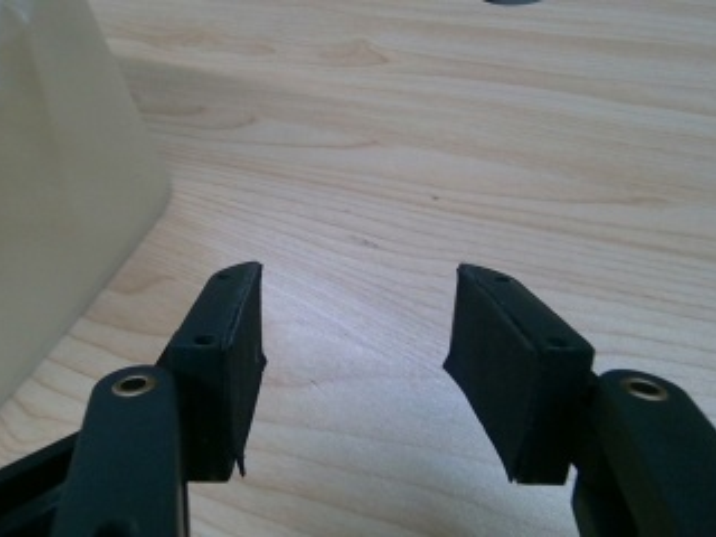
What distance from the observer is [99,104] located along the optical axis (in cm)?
16.3

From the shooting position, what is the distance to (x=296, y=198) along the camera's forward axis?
0.677 ft

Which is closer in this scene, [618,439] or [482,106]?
[618,439]

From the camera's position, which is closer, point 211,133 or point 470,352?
point 470,352

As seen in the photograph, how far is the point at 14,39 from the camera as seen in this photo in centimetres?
12.8

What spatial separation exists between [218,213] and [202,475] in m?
0.15

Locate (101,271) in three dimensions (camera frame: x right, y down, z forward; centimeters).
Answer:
(-10.2, 0.1, 18.5)

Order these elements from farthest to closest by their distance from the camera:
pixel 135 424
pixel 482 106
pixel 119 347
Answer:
pixel 482 106, pixel 119 347, pixel 135 424

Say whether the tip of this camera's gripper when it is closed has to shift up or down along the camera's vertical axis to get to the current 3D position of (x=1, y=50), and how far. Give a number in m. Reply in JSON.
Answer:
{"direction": "up", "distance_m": 0.067}

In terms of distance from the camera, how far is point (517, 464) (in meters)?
0.08

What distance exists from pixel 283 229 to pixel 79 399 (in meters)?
0.10

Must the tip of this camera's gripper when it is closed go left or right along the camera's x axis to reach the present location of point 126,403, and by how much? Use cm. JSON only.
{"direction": "left", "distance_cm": 3.0}

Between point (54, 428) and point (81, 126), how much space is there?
0.339 ft

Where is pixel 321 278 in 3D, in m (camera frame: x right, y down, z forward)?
(-0.014, 0.004, 0.181)

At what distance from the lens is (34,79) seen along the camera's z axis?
5.40 inches

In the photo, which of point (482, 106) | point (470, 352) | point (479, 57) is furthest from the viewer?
point (479, 57)

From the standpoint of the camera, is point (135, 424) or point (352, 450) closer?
point (135, 424)

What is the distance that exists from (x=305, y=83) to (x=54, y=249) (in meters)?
0.15

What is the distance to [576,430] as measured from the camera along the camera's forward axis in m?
0.07

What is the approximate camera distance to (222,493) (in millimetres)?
140

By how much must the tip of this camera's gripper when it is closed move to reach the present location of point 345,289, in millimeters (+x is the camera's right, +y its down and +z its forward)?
(-4, 1, 65)

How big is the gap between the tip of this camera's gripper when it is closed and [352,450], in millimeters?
57

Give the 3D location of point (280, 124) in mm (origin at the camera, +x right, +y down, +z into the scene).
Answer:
(-38, -71, 236)

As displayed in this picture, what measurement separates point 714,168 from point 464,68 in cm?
11.5

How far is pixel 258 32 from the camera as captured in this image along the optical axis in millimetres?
289

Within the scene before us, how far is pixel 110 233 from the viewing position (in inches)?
7.21

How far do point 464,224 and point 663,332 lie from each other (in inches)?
2.85
